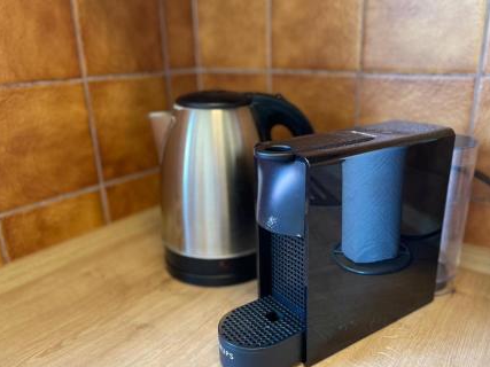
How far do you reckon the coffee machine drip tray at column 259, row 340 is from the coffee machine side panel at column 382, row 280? About 14.8cm.
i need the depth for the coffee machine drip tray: About 60.7cm.
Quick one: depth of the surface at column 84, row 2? About 78.5cm.
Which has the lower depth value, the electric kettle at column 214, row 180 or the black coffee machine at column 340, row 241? The black coffee machine.
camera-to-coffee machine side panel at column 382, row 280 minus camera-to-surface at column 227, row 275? About -10.0cm.
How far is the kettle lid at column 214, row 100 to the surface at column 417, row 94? About 25.0cm.
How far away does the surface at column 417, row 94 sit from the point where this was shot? About 77.3cm.
